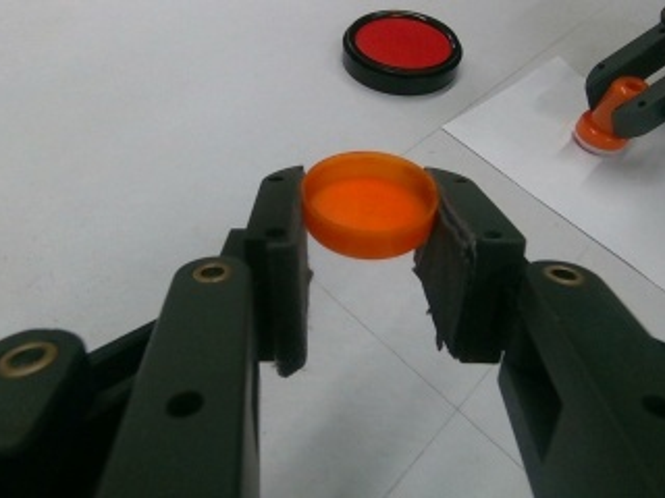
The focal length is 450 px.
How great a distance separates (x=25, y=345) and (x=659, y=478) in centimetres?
7.6

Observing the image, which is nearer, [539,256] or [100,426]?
[100,426]

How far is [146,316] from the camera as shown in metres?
0.17

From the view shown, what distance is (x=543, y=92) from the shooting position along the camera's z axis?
25.9 cm

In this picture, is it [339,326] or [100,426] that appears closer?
[100,426]

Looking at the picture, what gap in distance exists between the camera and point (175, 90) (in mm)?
243

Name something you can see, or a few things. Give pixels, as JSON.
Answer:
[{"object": "orange cap", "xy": [370, 204]}]

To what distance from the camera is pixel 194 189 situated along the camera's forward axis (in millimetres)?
202

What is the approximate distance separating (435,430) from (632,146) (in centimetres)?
18.9

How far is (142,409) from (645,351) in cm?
6.6

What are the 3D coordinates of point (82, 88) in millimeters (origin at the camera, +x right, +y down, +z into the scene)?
(-134, -86, 240)

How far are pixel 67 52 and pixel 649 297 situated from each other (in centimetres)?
32.0

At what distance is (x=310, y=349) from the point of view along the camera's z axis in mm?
162

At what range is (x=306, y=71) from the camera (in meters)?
0.26

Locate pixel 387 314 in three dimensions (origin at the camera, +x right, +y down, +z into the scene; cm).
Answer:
(2.1, 2.5, 17.1)

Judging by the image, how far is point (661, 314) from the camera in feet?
0.58

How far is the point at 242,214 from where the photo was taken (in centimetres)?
19.5

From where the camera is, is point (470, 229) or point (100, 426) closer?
point (100, 426)
